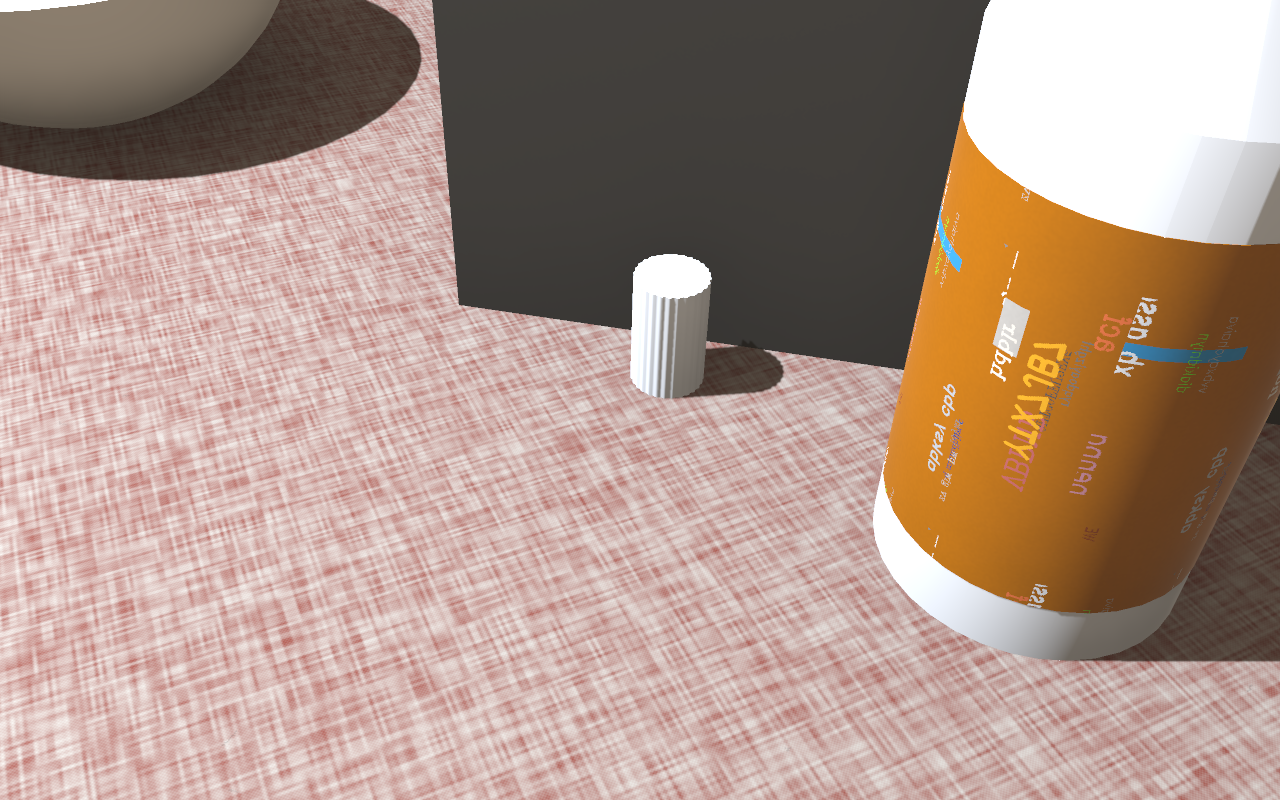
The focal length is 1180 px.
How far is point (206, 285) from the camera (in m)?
0.329
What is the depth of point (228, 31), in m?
0.372
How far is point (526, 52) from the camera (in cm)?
27.3
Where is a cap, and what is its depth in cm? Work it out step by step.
Pixel: (669, 325)
Edges: (668, 397), (673, 254)
Size in the image = √((673 − 668)² + (397 − 254)²) = 143 px
Real size ≈ 3.6 cm
Distance from the camera = focal length × real size / size in the image = 1180 × 3.6 / 143 = 29.7 cm
